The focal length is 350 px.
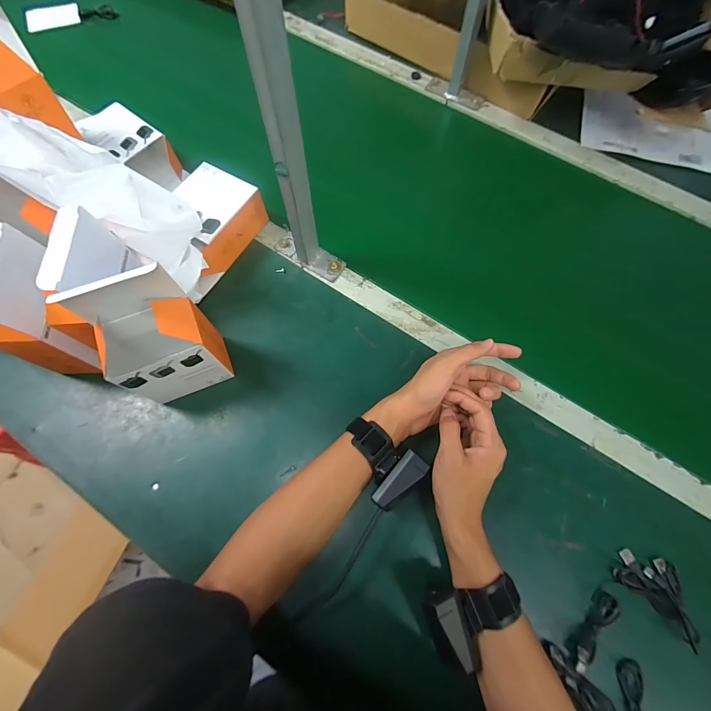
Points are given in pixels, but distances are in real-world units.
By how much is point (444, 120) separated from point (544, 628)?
2.635 feet

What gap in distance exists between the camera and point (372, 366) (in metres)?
0.47

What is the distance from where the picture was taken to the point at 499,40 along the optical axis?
52.9 centimetres

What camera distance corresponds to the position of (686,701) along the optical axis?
338mm

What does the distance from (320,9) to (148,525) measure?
1.01 metres

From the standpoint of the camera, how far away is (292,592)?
37.4 centimetres

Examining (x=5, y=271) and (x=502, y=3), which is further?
(x=502, y=3)

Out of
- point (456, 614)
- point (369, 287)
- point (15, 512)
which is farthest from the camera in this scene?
point (15, 512)

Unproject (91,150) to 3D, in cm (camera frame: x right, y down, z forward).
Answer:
(-25.6, -19.9, 34.3)

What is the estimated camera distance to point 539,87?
58.8 centimetres

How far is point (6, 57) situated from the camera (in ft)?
1.25

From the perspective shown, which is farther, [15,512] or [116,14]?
[15,512]

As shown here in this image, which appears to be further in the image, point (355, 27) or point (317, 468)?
point (355, 27)

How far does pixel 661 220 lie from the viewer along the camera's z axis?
0.61m

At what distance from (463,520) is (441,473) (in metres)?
0.05

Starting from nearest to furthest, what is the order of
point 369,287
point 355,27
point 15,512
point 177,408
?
point 177,408
point 369,287
point 355,27
point 15,512

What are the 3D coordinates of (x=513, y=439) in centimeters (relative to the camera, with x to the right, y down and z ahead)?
(19.8, 10.6, 44.3)

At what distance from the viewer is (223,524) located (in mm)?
397

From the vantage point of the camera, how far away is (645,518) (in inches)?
16.22

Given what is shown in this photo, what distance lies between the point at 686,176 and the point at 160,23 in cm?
106.9

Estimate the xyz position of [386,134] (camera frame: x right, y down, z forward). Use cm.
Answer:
(6.2, -44.3, 71.0)

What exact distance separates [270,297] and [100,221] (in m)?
0.21

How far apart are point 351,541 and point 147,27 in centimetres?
104.0
